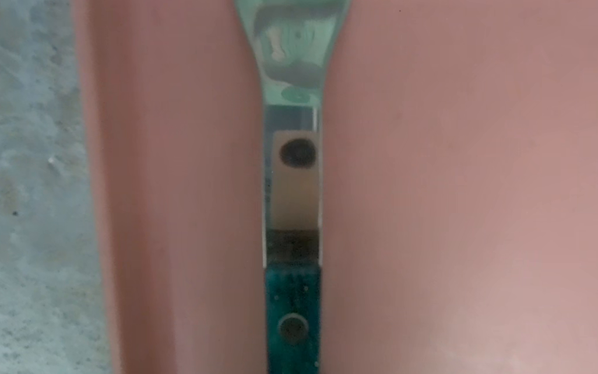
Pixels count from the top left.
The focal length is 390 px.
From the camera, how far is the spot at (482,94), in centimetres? 7.5 centimetres, roughly.
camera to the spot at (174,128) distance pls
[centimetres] I'd estimate 8.3 centimetres.
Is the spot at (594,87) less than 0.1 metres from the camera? Yep.
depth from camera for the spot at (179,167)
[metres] Around 0.085 metres.
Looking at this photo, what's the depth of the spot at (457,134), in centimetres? It's 7.8 centimetres away.
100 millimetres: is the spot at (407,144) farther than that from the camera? Nope.
